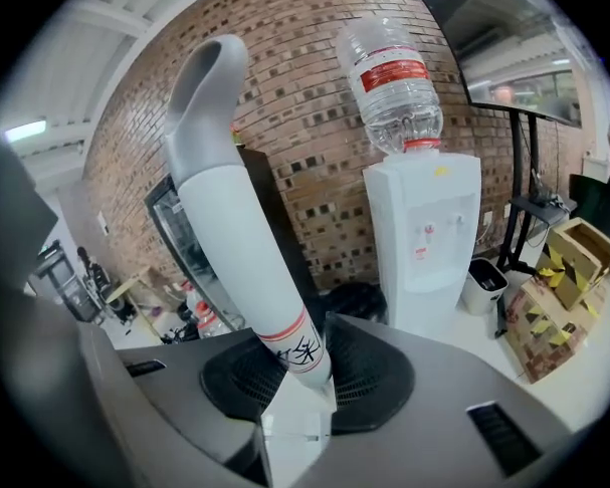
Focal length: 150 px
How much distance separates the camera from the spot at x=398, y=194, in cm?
33.4
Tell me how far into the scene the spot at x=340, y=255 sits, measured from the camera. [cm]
92.7
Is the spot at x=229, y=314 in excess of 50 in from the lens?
no
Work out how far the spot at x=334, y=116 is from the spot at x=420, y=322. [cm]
102.9
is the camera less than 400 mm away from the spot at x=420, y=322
no
